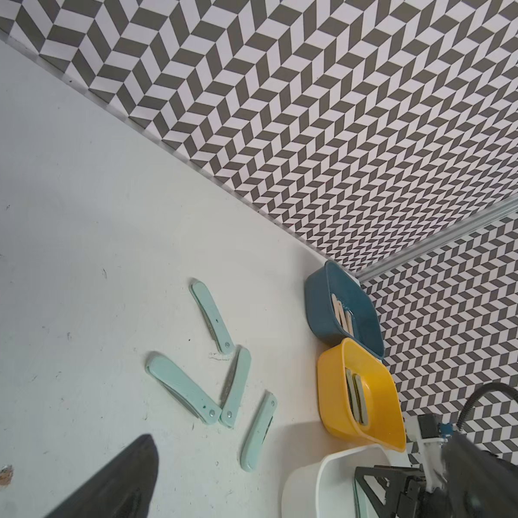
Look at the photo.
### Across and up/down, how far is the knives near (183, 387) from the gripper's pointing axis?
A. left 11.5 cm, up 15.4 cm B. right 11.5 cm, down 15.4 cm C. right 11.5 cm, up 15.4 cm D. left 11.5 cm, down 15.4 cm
D.

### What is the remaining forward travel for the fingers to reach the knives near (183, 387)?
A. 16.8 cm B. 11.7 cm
A.

